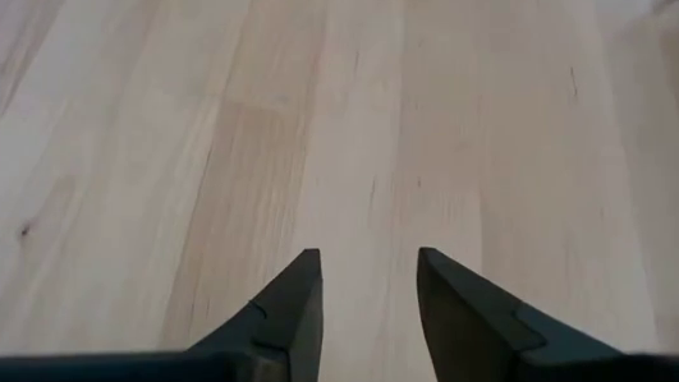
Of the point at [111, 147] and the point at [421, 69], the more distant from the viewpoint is the point at [421, 69].
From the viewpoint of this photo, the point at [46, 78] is 19.7cm away.
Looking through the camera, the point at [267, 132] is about 21.0cm away.
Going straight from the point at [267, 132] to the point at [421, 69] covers 10.1cm.
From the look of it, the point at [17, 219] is 16.9cm from the camera.
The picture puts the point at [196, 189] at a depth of 19.0cm.
